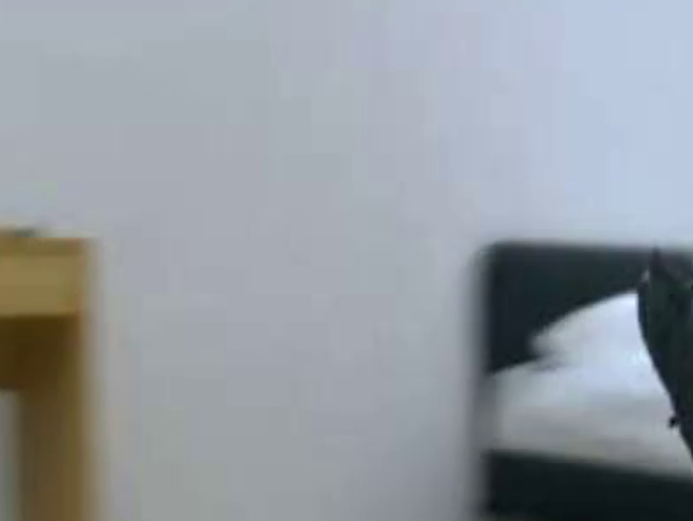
Operator: Find the depth of the spot at pixel (153,498).
Robot: It's roughly 2.08 m from the lens.
Operator: How far does the spot at pixel (153,159) lie from the point of view of this shot?
Robot: 2.14 m.
Operator: How far does the spot at pixel (586,294) lie from the point of view of this shot?
Robot: The camera is 3.17 m from the spot at pixel (586,294).
Operator: What's the depth to the spot at pixel (194,359)?
Robot: Depth: 2.19 m.
Operator: Along the camera's optical axis, how much farther is the spot at pixel (505,352) than the spot at pixel (233,37)?
Robot: That's about 0.60 m.
